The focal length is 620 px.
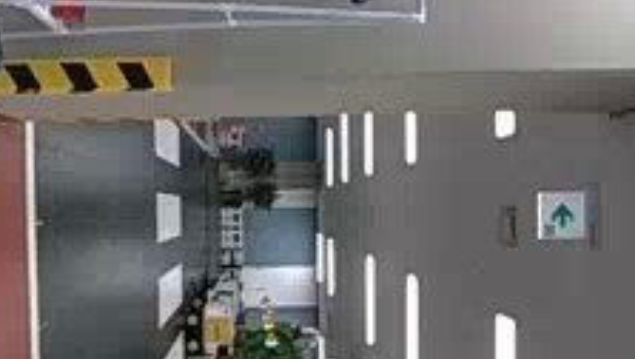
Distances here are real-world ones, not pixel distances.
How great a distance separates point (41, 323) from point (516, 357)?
9.364ft

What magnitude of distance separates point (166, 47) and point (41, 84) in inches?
17.23

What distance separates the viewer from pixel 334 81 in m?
2.102

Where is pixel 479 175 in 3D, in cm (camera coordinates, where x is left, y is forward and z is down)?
(-115.2, 463.3, -2.1)

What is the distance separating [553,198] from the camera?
3054mm

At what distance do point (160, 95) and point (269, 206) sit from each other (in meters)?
9.645

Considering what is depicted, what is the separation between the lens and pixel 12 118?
2.636 metres

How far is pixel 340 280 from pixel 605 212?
7997 mm

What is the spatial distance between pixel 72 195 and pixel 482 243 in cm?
285.1

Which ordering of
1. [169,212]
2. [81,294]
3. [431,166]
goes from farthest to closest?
[169,212]
[431,166]
[81,294]

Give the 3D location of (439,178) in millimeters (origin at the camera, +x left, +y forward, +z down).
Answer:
(-1059, 5635, -2)

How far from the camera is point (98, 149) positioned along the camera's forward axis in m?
4.132

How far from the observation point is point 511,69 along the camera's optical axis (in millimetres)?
2092

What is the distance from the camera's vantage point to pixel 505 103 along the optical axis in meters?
2.656

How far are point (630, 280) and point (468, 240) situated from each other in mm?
2077

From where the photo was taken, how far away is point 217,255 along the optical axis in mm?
11659

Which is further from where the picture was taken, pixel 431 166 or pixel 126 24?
pixel 431 166

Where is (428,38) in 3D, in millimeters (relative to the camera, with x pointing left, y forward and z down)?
(-347, 2074, -449)

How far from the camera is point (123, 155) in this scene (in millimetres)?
4939

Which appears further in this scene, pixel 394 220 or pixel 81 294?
pixel 394 220

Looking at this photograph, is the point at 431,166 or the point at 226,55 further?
the point at 431,166

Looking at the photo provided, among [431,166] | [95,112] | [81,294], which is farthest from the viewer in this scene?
[431,166]

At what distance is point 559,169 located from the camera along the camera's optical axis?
3461 mm
